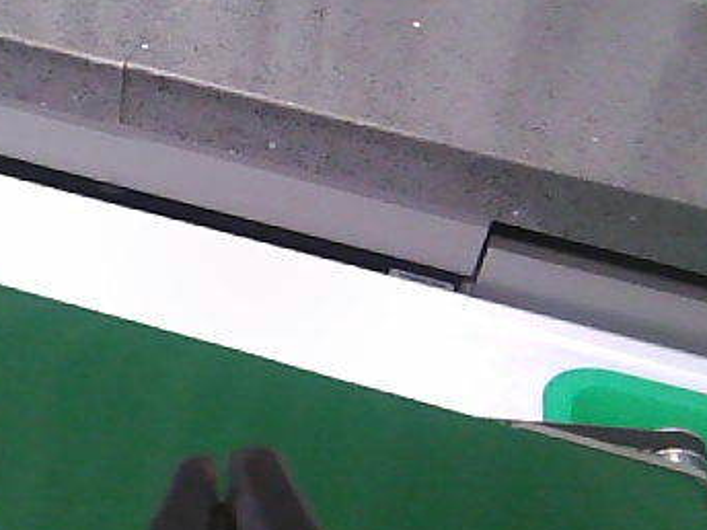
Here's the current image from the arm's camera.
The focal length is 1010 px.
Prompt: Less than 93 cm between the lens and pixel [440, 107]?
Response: yep

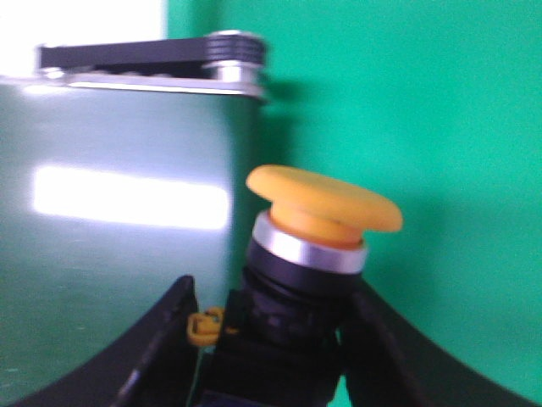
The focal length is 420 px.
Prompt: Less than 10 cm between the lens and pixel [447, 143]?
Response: nope

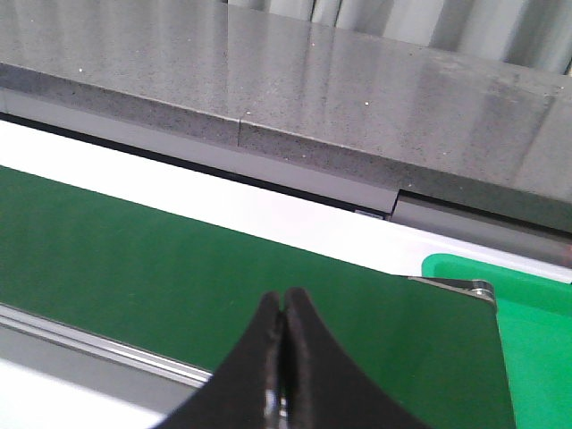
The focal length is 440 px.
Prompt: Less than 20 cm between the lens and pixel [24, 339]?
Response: nope

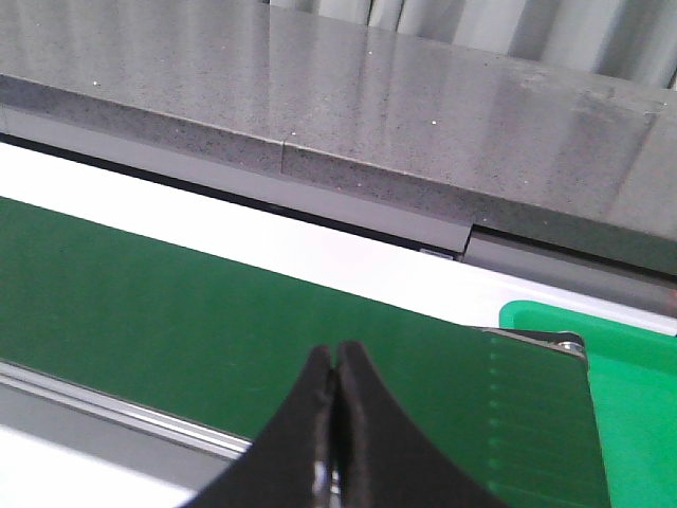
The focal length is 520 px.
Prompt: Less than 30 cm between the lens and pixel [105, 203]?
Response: nope

